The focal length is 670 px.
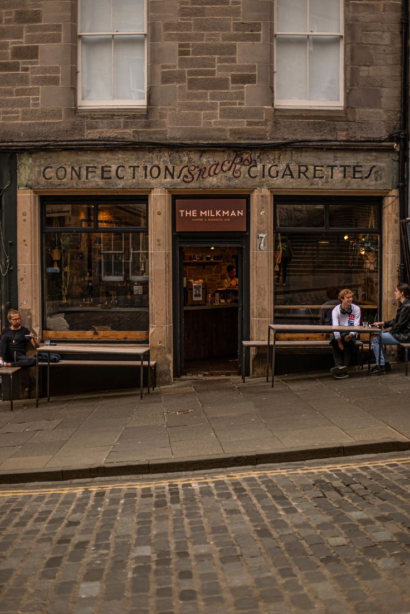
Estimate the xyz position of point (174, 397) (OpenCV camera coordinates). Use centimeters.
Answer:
(-52, 155, 1139)

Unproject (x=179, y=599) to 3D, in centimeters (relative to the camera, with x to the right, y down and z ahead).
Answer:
(-18, 201, 455)

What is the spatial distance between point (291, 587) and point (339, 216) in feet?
30.3

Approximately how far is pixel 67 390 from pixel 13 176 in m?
4.19

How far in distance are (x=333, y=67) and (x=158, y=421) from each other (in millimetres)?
7678

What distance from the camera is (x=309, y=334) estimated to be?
13.0m

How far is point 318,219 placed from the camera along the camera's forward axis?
12.9 metres

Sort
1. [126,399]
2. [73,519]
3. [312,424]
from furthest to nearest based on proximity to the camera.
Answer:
[126,399]
[312,424]
[73,519]

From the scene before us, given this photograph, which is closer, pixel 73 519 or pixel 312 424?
pixel 73 519

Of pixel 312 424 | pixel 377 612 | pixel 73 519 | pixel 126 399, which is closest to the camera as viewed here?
pixel 377 612

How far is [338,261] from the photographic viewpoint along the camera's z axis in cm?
1295

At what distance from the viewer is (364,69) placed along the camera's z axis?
1252 cm

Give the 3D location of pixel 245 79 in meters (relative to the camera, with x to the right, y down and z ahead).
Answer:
(0.76, -4.23, 12.36)

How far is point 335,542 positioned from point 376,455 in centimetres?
261

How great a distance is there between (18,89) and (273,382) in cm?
725

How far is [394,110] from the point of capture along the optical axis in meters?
12.5

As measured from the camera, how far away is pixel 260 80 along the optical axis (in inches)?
487

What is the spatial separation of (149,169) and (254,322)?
3496 millimetres

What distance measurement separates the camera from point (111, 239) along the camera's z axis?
1288cm

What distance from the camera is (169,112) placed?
1240 centimetres

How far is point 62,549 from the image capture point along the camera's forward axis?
17.9 ft

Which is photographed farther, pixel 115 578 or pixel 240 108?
pixel 240 108

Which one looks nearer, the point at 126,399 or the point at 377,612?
the point at 377,612
